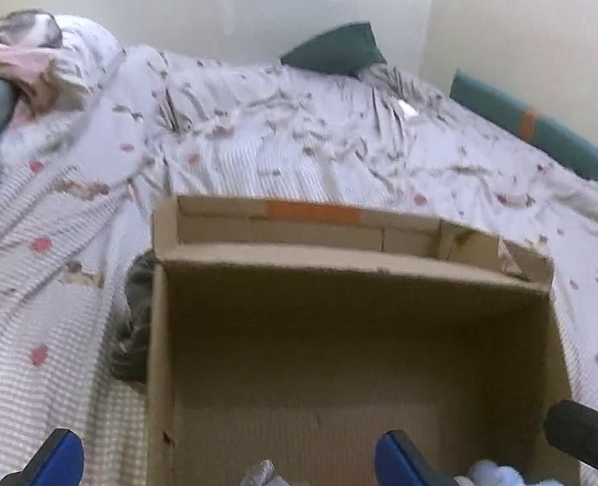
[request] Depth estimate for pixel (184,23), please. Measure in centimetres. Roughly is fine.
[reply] around 134 cm
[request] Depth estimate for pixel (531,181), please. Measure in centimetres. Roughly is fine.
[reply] around 98 cm
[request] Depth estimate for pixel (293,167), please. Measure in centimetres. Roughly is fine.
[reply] around 70 cm
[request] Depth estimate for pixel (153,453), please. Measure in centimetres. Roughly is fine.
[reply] around 15 cm
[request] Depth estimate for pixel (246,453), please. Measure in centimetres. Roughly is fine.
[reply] around 24 cm
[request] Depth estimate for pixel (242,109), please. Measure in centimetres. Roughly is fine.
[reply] around 93 cm
